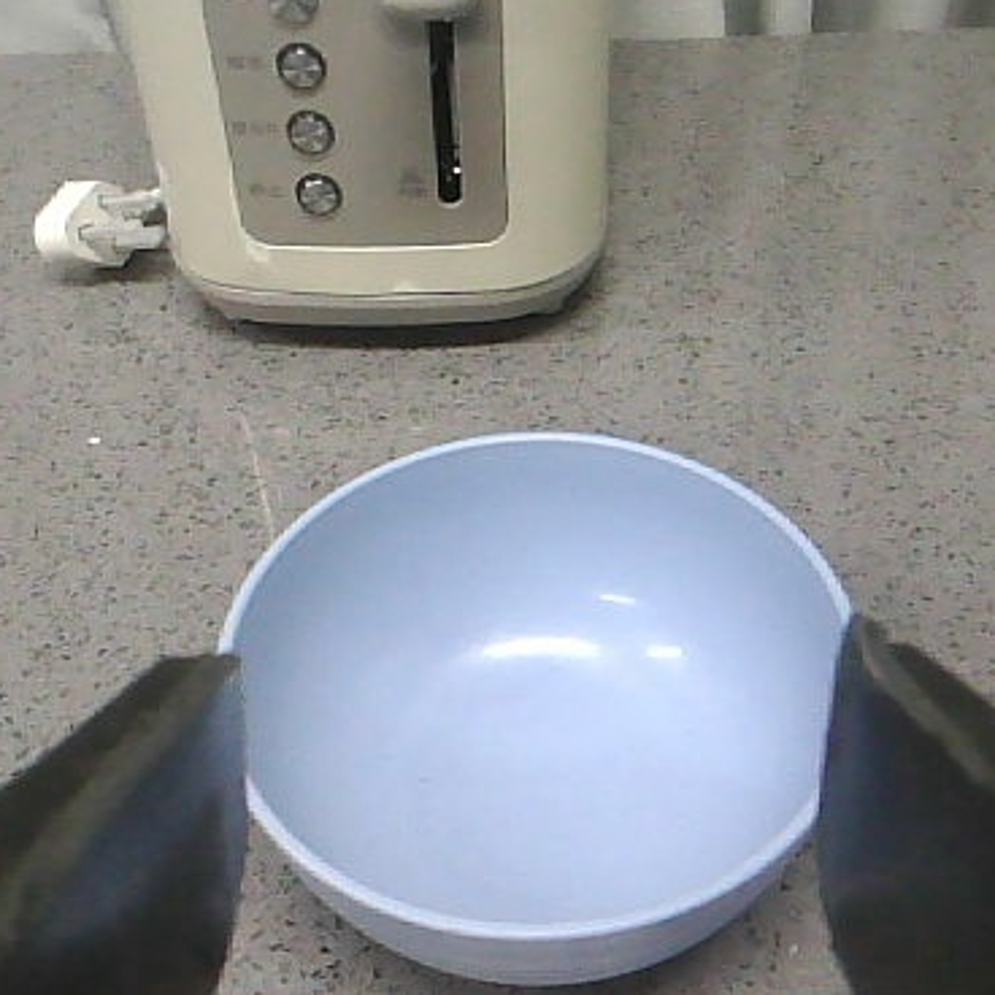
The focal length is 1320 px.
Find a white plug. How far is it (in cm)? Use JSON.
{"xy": [90, 223], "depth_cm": 47.1}
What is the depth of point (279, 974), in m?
0.283
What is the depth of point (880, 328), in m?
0.454
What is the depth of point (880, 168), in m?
0.539
